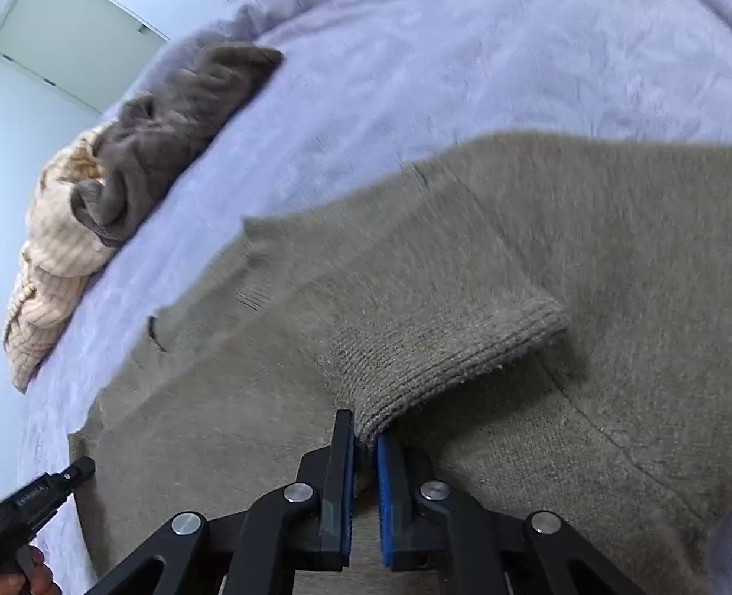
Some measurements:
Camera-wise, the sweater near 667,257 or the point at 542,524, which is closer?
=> The point at 542,524
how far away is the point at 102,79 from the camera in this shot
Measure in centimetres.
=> 163.4 centimetres
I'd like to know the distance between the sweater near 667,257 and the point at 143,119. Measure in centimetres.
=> 54.5 centimetres
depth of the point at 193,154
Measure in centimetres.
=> 39.0 centimetres
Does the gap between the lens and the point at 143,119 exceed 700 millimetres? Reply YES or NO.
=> NO
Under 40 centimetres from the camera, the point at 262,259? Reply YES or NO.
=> YES
